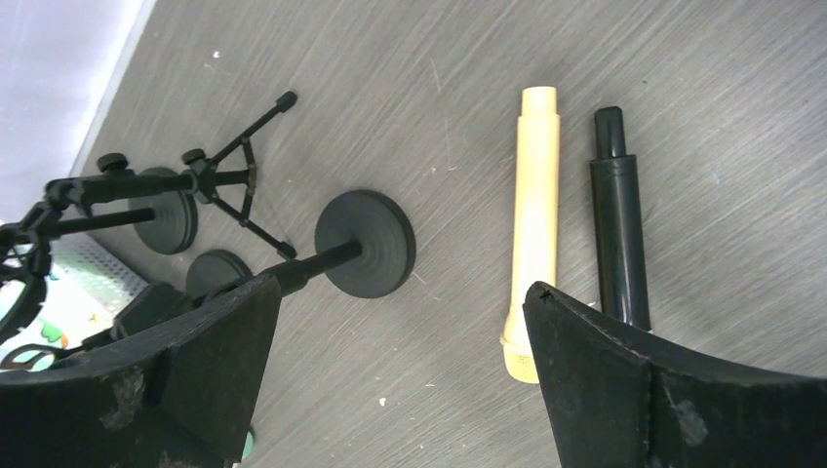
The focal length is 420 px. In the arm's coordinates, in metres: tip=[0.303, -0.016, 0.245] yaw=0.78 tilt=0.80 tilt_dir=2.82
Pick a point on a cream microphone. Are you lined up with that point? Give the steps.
Cream microphone: pixel (532, 267)
Spot straight below the gripper: (515, 220)
Error right in the image ≈ 0.016 m
Error up in the image ≈ -0.037 m
Image right, in the arm's axes = (cos(yaw), sin(yaw)) = (cos(0.78), sin(0.78)) = (0.711, 0.703)
Image up, in the arm's axes = (-sin(yaw), cos(yaw)) = (-0.703, 0.711)
Move = error right × image right + error up × image up = 0.016 × (0.711, 0.703) + (-0.037) × (-0.703, 0.711) = (0.037, -0.015) m
Target = tip + move = (0.303, -0.016) + (0.037, -0.015) = (0.340, -0.031) m
Length of the move = √(0.037² + (-0.015)²) = 0.040 m
Lined up (within 0.02 m)? 0.040 ≥ 0.02, so no
